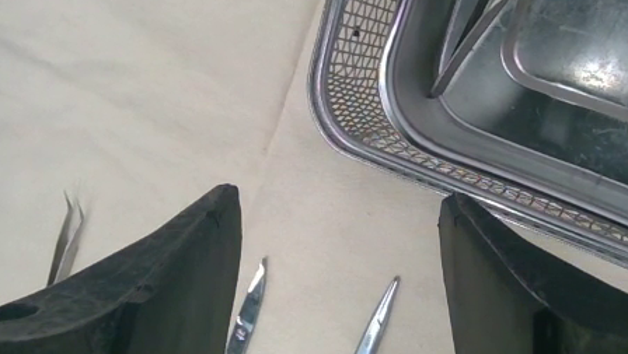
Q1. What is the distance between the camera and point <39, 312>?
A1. 7.7 cm.

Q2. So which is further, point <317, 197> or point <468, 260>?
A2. Point <317, 197>.

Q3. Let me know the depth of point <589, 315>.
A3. 7.2 cm.

